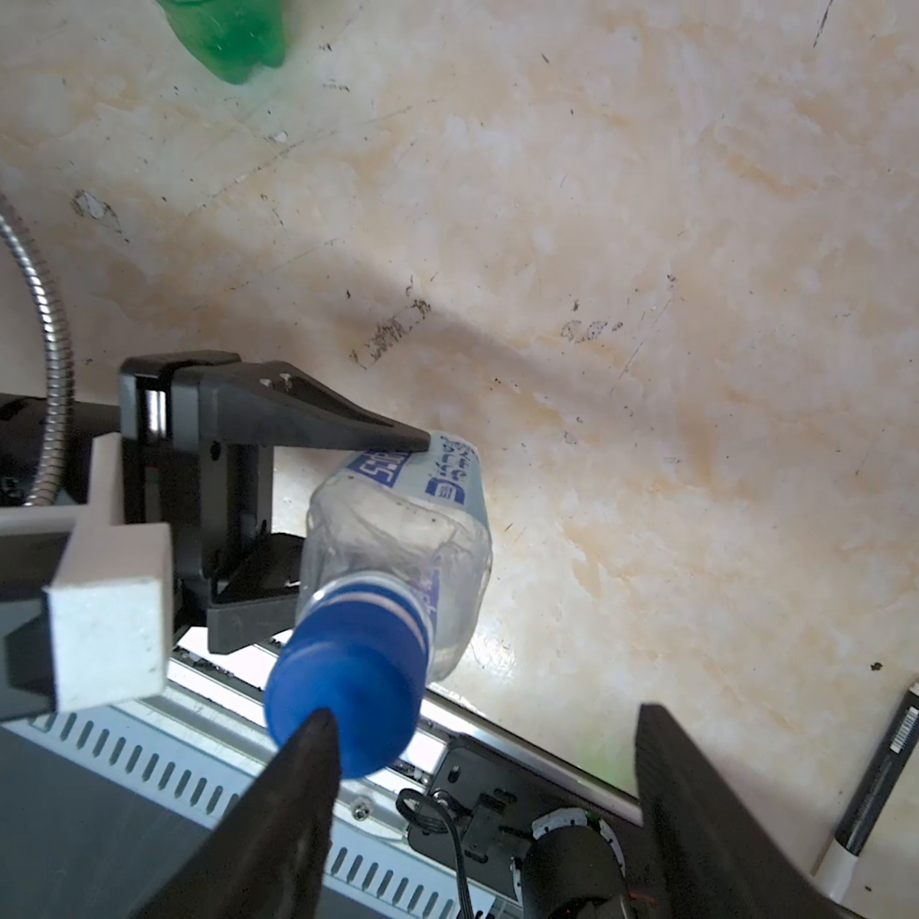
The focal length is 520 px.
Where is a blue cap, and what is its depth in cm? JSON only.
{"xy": [354, 658], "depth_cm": 10.1}
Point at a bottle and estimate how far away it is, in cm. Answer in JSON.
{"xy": [400, 553], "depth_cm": 14.8}
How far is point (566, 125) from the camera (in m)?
0.328
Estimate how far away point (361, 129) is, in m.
0.320
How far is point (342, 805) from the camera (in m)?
0.331
